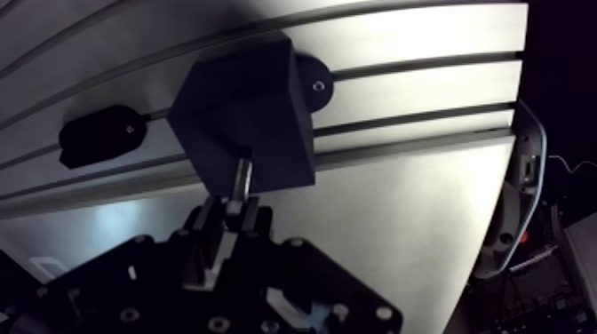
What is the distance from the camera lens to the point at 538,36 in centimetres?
103.7

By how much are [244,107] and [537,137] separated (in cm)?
27.0

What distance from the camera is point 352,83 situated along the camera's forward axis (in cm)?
24.8

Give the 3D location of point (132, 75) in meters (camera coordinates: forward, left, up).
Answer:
(0.242, 0.130, 0.080)

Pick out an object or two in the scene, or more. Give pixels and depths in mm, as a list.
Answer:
- round black mount (313, 81): 233 mm

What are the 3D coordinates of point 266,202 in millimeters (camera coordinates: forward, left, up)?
(331, 27, -25)

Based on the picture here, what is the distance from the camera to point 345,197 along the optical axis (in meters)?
0.324

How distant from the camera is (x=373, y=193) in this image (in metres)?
0.318

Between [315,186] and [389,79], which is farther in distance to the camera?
[315,186]

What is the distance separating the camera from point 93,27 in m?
0.209

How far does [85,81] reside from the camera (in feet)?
0.813

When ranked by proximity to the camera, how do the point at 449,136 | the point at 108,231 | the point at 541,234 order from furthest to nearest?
the point at 541,234 > the point at 108,231 > the point at 449,136

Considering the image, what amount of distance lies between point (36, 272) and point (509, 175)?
0.774 metres

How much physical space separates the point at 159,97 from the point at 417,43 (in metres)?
0.204

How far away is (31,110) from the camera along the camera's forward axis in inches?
10.44

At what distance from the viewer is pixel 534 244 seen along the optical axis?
1422 mm

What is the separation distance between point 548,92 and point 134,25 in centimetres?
167.1

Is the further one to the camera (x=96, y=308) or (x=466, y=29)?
(x=466, y=29)
